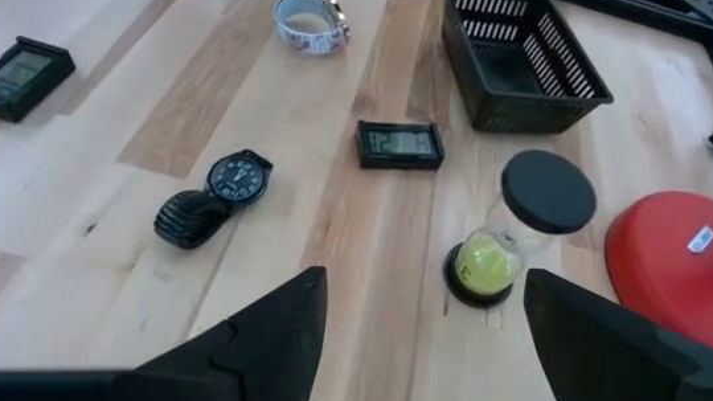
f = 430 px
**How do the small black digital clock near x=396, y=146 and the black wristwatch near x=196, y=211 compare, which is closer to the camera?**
the black wristwatch

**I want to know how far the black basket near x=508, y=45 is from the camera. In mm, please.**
446 millimeters

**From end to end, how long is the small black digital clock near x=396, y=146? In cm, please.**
6.4 centimeters

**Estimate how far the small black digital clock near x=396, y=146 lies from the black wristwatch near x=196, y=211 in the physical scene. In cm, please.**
14.5 centimeters

